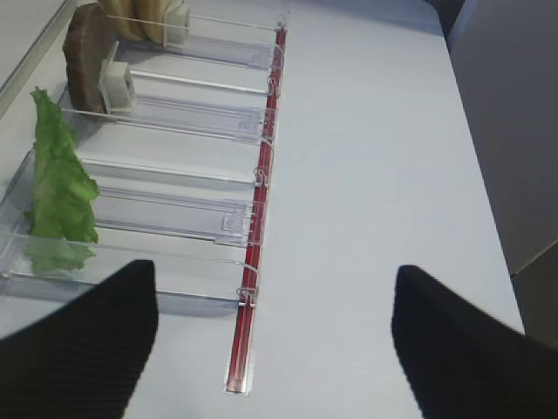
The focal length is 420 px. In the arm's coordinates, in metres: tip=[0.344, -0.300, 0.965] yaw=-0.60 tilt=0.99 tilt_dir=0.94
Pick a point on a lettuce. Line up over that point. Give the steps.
Lettuce: pixel (64, 191)
Where the gripper would land: (265, 398)
Gap right in the picture ~ -0.122 m
Gap up in the picture ~ 0.096 m
Picture right, in the arm's axes = (cos(yaw), sin(yaw)) = (cos(-0.60), sin(-0.60)) = (0.825, -0.565)
Picture up, in the arm's axes = (-sin(yaw), cos(yaw)) = (0.565, 0.825)
Move = gap right * picture right + gap up * picture up = -0.122 * (0.825, -0.565) + 0.096 * (0.565, 0.825) = (-0.046, 0.148) m
Target = tip + move = (0.344, -0.300) + (-0.046, 0.148) = (0.298, -0.152) m
Length of the move = sqrt((-0.046)**2 + 0.148**2) = 0.155 m
Lined up already (within 0.02 m)? 0.155 >= 0.02, so no
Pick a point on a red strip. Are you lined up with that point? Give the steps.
Red strip: pixel (245, 318)
Where the gripper would land: (265, 398)
Gap right in the picture ~ -0.014 m
Gap up in the picture ~ 0.049 m
Picture right, in the arm's axes = (cos(yaw), sin(yaw)) = (cos(-0.60), sin(-0.60)) = (0.825, -0.565)
Picture up, in the arm's axes = (-sin(yaw), cos(yaw)) = (0.565, 0.825)
Move = gap right * picture right + gap up * picture up = -0.014 * (0.825, -0.565) + 0.049 * (0.565, 0.825) = (0.016, 0.048) m
Target = tip + move = (0.344, -0.300) + (0.016, 0.048) = (0.360, -0.252) m
Length of the move = sqrt(0.016**2 + 0.048**2) = 0.051 m
Lined up (within 0.02 m)? 0.051 >= 0.02, so no
